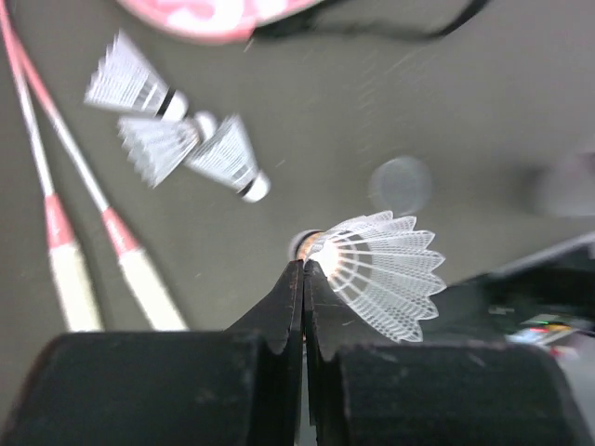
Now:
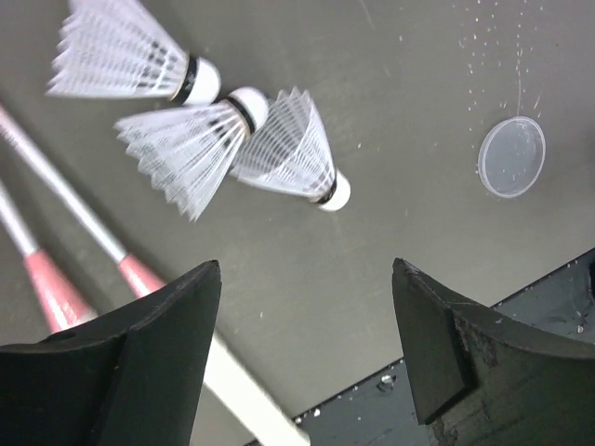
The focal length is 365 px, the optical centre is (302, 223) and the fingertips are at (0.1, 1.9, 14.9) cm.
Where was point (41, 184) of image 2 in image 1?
[65, 154]
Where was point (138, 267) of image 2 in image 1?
[114, 216]
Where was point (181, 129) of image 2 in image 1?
[155, 129]
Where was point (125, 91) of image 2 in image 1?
[126, 106]
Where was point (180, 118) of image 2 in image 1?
[157, 125]
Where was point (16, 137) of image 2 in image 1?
[59, 124]
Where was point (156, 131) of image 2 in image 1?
[140, 131]
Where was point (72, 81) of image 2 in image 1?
[96, 96]
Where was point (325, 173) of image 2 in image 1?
[245, 170]
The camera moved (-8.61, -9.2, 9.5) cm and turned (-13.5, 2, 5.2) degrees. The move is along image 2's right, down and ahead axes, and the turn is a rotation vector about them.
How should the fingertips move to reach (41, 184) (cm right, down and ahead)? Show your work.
Match in image 1: (65, 154)
Lens distortion: small
Corrected for the turn = (65, 154) rotated by (13.5, -2, -5.2) degrees = (19, 81)
Parallax in y = 81 - 184 = -103 px
Pixels from centre = 81 - 223 = -142 px
Depth = (focal length · move down - pixels from centre · move ahead) / parallax = (365 · (-9.2) - (-142) · 9.5) / (-103) = (-3358 - (-1349)) / (-103) = -2009 / (-103) = 19.5 cm
Right of the camera ≈ -14.2 cm
Down from the camera ≈ -2.1 cm
Offset = (right, down, depth) - fingertips = (-14.2, -2.1, 19.5) - (0.1, 1.9, 14.9) = (-14.3, -4.0, 4.6) cm
Between the fingers? no
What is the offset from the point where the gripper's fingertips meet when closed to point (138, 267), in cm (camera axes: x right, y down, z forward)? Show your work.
Match in image 1: (114, 216)
Lens distortion: small
Corrected for the turn = (114, 216) rotated by (13.5, -2, -5.2) degrees = (88, 146)
Parallax in y = 146 - 267 = -121 px
Pixels from centre = 146 - 223 = -77 px
Depth = (focal length · move down - pixels from centre · move ahead) / parallax = (365 · (-9.2) - (-77) · 9.5) / (-121) = (-3358 - (-731.5)) / (-121) = -2626.5 / (-121) = 21.7 cm
Right of the camera ≈ -9.9 cm
Down from the camera ≈ 2.6 cm
Offset = (right, down, depth) - fingertips = (-9.9, 2.6, 21.7) - (0.1, 1.9, 14.9) = (-10.0, 0.7, 6.8) cm
Between the fingers? no
